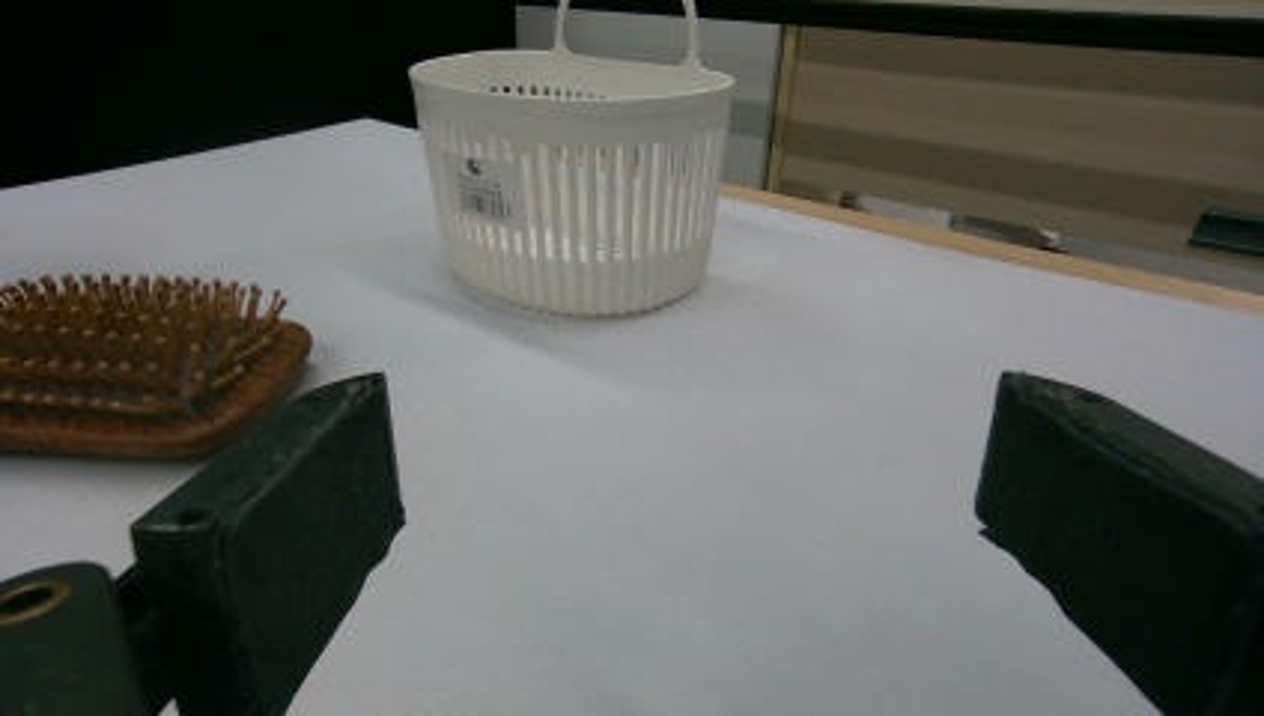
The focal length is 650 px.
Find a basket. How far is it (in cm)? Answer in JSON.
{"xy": [573, 141], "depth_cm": 26.0}
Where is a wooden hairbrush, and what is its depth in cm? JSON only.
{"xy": [147, 365], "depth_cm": 21.5}
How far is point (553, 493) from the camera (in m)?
0.210
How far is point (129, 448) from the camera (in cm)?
21.0
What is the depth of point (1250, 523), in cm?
5.9
